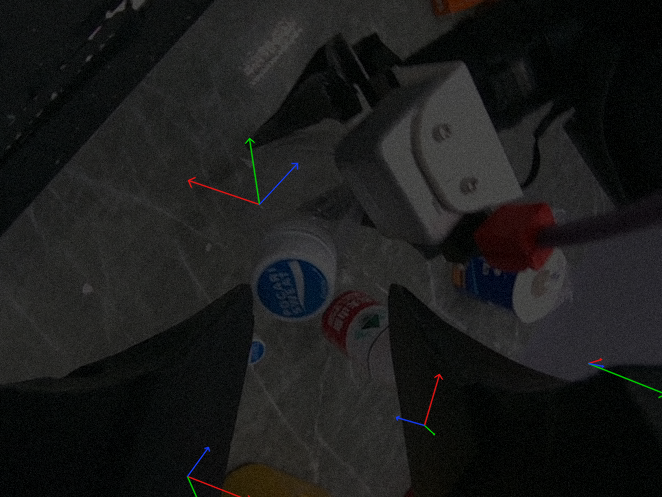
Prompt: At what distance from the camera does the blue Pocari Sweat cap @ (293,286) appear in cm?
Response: 14.9 centimeters

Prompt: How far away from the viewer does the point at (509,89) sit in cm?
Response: 18.2 centimeters

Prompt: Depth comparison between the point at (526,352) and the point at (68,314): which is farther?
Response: the point at (526,352)

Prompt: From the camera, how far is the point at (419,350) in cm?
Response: 9.0 centimeters

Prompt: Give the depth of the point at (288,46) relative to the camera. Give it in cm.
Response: 39.8 centimeters

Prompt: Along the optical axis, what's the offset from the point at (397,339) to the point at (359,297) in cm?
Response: 31.4 centimeters

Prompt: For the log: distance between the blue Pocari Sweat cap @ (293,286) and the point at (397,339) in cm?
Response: 4.4 centimeters

